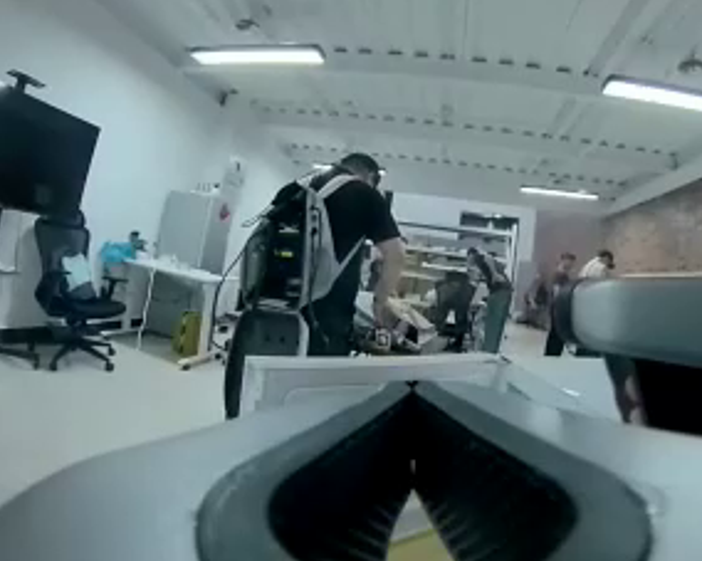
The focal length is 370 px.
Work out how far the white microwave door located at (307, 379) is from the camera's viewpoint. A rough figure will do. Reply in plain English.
From the viewpoint of this photo, the white microwave door located at (307, 379) is 38 cm away.

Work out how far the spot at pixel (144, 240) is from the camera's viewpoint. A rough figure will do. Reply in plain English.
From the viewpoint of this photo, the spot at pixel (144, 240) is 348 cm away.

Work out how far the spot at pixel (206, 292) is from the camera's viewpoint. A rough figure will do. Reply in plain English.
From the viewpoint of this photo, the spot at pixel (206, 292) is 318 cm away.

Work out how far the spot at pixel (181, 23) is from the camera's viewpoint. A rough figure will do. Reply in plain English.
From the viewpoint of this photo, the spot at pixel (181, 23) is 286 cm away.

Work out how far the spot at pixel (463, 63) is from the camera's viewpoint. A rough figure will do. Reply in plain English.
From the viewpoint of this photo, the spot at pixel (463, 63) is 274 cm away.

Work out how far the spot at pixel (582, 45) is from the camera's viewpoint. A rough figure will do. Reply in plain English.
From the viewpoint of this photo, the spot at pixel (582, 45) is 209 cm away.

